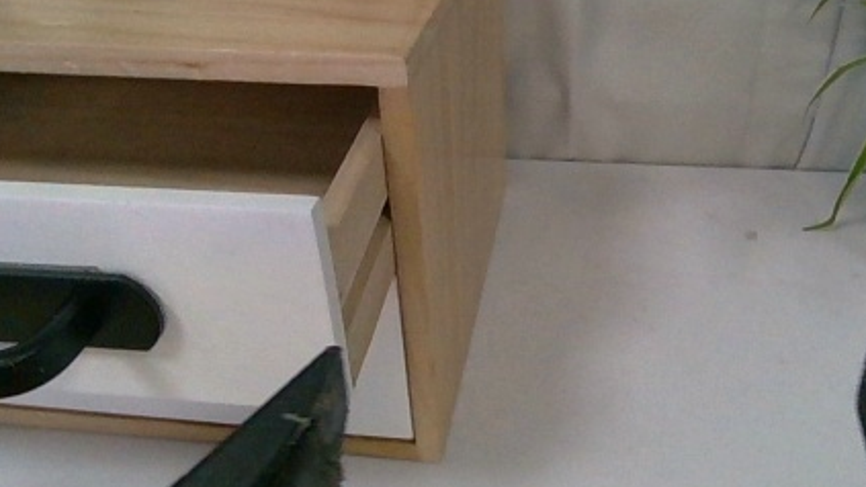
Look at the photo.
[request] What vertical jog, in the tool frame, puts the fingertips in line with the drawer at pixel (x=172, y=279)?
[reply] It's 7.5 cm down in the gripper's frame.
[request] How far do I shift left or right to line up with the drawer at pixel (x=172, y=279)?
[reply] 11.1 cm to the left, approximately.
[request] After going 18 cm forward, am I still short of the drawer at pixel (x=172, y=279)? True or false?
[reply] False.
